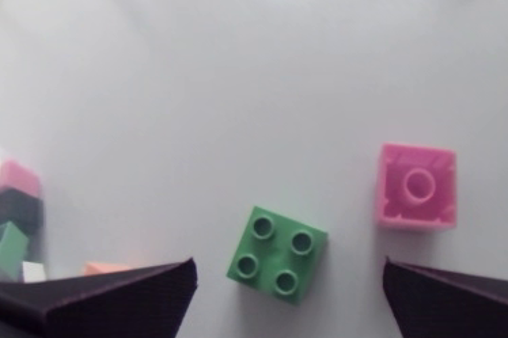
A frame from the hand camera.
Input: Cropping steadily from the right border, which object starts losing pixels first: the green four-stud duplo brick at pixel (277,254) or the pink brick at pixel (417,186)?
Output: the pink brick
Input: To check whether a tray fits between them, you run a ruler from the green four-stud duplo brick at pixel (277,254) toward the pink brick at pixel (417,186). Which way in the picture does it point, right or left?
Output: right
